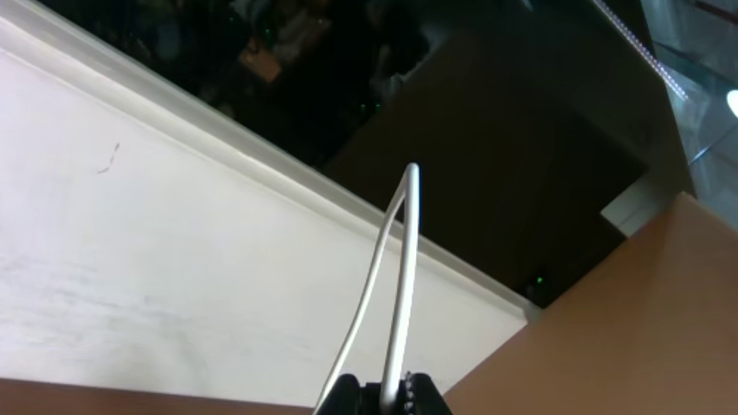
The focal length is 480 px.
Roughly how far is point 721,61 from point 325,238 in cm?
329.1

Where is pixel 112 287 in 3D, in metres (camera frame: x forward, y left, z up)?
(0.512, 0.272, -0.085)

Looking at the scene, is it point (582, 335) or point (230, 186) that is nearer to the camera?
point (230, 186)

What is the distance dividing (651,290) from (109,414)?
36.50 inches

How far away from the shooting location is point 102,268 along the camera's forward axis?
490 mm

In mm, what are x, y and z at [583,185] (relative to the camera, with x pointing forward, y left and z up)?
(861, -391, 40)

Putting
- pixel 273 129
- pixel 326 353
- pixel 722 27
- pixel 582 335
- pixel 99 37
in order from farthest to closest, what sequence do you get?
pixel 722 27, pixel 582 335, pixel 326 353, pixel 273 129, pixel 99 37

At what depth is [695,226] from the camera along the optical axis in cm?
88.6

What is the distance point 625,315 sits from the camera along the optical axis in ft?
3.002

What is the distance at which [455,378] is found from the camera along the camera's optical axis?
1069 millimetres

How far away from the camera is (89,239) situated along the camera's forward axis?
46.4cm

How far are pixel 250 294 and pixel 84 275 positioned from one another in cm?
18.7

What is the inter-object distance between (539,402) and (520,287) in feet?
0.785

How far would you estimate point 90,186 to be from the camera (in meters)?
0.432

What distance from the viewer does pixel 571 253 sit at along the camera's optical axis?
3.292 feet

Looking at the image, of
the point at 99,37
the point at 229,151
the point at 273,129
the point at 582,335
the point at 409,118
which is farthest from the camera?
the point at 582,335

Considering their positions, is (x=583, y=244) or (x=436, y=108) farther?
(x=583, y=244)

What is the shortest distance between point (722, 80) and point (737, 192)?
0.746 metres

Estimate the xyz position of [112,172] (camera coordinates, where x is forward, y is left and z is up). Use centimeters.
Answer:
(43.1, 22.6, 3.1)

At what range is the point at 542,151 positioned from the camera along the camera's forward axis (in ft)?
2.475

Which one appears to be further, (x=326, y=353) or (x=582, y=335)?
(x=582, y=335)

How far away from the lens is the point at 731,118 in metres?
2.984

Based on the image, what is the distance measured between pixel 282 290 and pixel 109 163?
27.4cm
